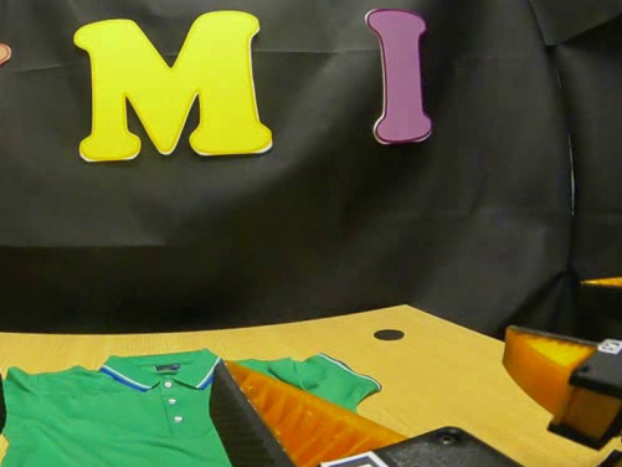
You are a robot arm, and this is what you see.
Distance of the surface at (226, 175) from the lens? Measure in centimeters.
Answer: 67.2 cm.
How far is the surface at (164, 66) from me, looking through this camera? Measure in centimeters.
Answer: 60.4 cm.
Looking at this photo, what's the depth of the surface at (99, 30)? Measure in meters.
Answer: 0.552 m.
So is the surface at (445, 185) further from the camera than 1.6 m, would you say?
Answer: No.
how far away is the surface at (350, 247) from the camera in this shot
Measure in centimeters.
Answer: 80.6 cm.
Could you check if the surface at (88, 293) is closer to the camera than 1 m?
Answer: Yes.
